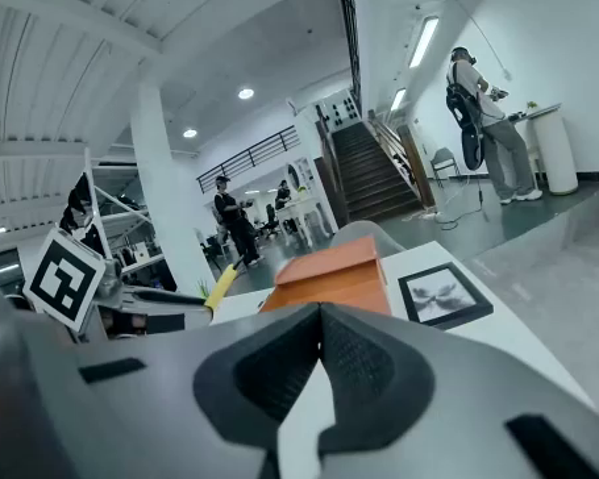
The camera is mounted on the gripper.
extra depth of the spot at pixel column 277, row 80 over the spot at pixel column 307, row 200 (metres):
2.44
closer to viewer the spot at pixel column 311, row 209 vs the spot at pixel column 335, row 79:
spot at pixel column 311, row 209
the spot at pixel column 425, row 69 observed depth (metres):
2.53
distance from the spot at pixel column 436, row 163 to the spot at pixel column 378, row 282 (metres):
4.25
camera depth of the spot at pixel column 436, row 163 (metres):
3.32
